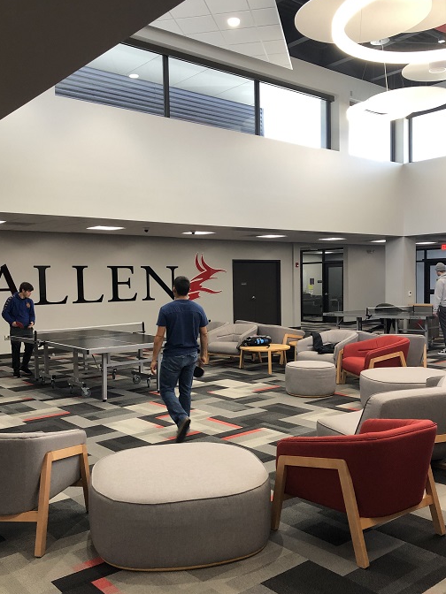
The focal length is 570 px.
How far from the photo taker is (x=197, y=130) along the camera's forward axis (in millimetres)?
10842

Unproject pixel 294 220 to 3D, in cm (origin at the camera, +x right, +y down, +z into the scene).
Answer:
(157, -168, 1255)

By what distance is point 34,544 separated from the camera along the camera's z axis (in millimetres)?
3401

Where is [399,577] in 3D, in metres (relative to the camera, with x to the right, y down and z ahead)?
(0.93, 1.48, 2.95)

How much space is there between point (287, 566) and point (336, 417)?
161cm

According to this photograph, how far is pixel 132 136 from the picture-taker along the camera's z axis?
9904 mm

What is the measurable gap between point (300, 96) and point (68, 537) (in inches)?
470

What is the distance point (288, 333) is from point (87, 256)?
17.5 feet

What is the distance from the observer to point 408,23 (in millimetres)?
6677

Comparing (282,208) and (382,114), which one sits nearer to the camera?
(382,114)

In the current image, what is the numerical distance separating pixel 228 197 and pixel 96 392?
198 inches

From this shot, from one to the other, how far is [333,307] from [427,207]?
6.53 metres

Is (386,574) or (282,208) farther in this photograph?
(282,208)

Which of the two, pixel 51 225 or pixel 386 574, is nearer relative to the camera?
pixel 386 574

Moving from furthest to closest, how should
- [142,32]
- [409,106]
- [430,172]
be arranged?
[430,172] → [142,32] → [409,106]

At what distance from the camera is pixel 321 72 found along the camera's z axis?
13.6m

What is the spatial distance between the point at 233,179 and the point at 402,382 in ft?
21.7

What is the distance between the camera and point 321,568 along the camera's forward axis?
3.06m

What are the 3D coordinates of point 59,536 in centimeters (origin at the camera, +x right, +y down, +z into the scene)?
(-103, 151, 352)

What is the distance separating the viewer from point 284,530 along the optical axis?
3.55 meters

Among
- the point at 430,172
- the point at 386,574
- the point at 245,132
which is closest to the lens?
the point at 386,574

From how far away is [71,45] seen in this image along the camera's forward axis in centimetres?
311

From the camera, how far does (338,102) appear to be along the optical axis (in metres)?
14.0
